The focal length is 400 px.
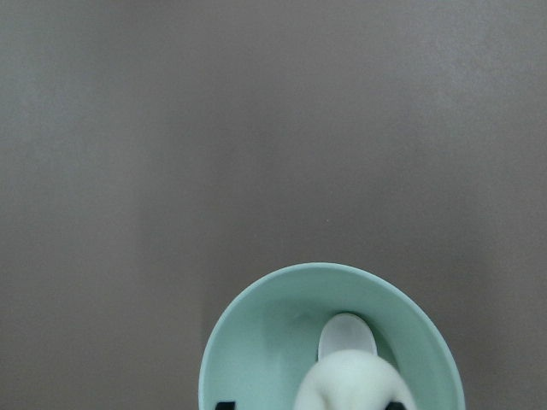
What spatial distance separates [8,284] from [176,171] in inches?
6.89

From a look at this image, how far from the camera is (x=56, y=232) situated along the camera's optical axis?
0.33 meters

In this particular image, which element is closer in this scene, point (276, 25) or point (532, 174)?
point (532, 174)

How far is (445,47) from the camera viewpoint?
27.9cm

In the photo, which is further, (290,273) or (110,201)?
(110,201)

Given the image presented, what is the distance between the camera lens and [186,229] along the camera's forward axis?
0.30 meters

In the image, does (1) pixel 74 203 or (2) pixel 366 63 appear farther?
(1) pixel 74 203

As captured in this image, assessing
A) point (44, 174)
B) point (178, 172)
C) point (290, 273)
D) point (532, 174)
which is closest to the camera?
point (290, 273)

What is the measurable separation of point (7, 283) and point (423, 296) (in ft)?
1.09

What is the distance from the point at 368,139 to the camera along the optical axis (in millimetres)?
279

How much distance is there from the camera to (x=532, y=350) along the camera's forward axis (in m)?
0.23

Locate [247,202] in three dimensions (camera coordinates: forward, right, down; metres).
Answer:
(0.293, -0.020, -0.001)

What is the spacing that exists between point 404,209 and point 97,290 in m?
0.24

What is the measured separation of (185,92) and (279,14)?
99 millimetres

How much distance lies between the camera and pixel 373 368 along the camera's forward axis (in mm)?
214

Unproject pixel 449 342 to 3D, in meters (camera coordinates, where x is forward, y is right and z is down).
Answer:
(0.240, 0.106, 0.084)

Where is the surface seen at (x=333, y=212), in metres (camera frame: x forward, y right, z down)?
(0.275, 0.041, 0.006)

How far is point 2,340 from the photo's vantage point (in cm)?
32.2

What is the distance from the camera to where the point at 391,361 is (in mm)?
235

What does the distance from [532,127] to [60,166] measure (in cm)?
36.5

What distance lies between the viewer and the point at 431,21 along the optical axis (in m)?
0.28

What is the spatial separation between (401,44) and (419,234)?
139 millimetres

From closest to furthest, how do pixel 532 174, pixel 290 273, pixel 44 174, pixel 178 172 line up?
pixel 290 273
pixel 532 174
pixel 178 172
pixel 44 174
